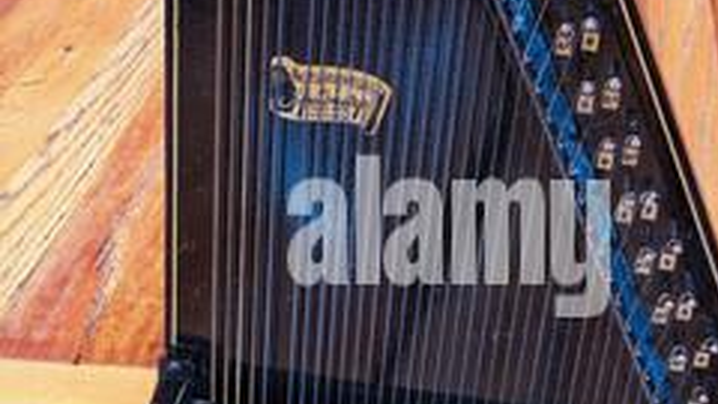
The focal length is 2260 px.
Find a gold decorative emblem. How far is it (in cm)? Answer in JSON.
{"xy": [327, 94], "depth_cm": 102.9}
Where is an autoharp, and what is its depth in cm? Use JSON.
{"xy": [417, 339], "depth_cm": 110.6}
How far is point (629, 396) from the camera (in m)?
1.110
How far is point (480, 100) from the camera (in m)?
1.027
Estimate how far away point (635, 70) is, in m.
1.011
